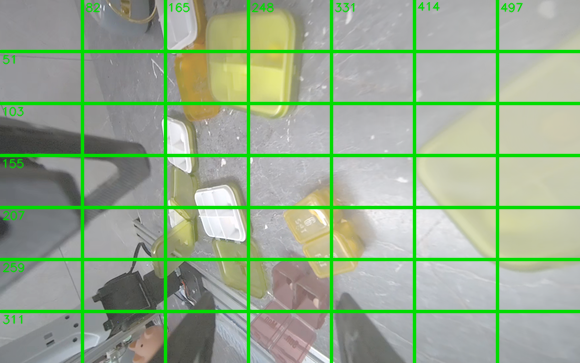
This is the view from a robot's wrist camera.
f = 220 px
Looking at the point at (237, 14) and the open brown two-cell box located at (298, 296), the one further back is the open brown two-cell box located at (298, 296).
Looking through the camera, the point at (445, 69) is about twelve centimetres away.
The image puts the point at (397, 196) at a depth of fifteen centimetres.
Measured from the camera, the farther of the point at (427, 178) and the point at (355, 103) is the point at (355, 103).
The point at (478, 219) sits eleven centimetres from the camera.
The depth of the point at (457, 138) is eleven centimetres.
